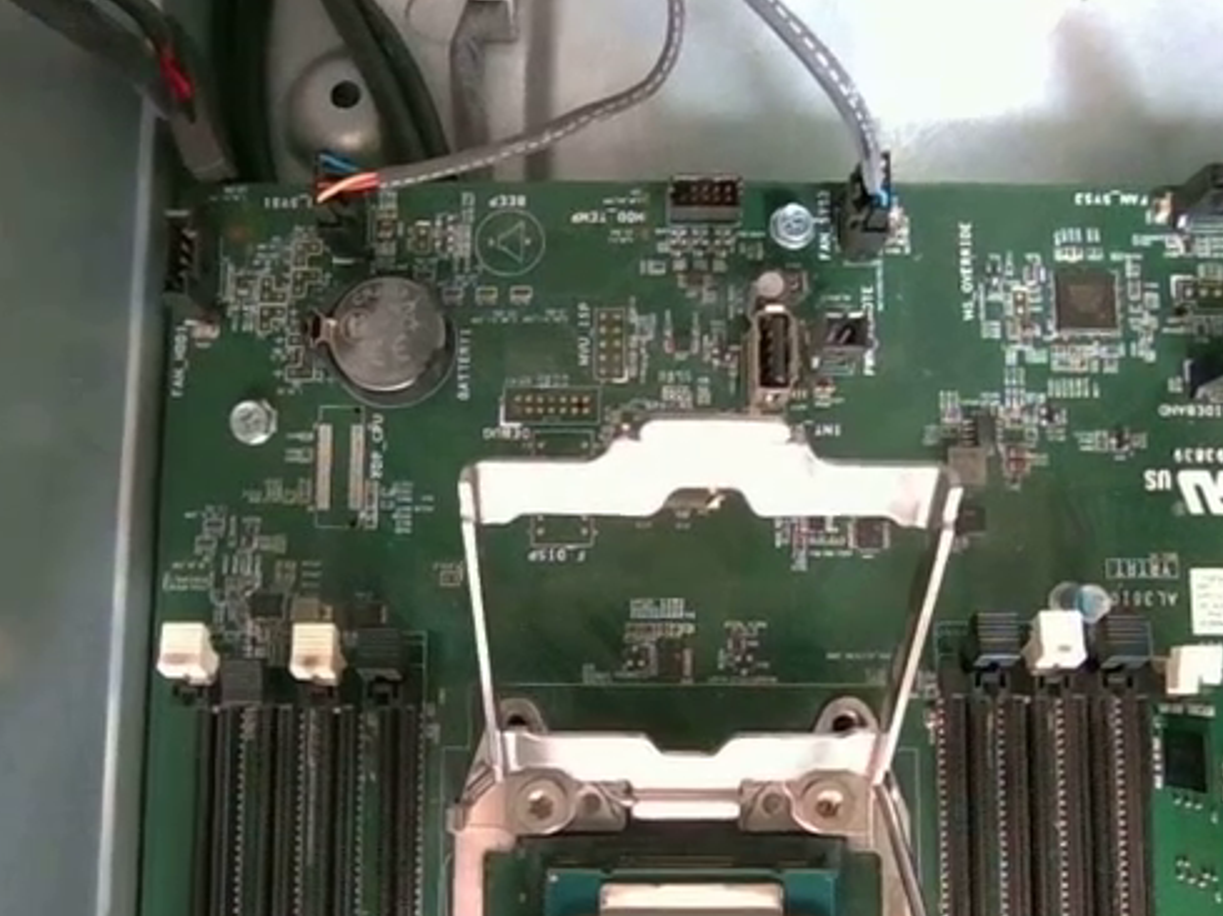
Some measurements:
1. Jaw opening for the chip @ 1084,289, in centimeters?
1.1 cm
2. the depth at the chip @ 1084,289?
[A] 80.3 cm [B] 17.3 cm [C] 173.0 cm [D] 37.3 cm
[B]
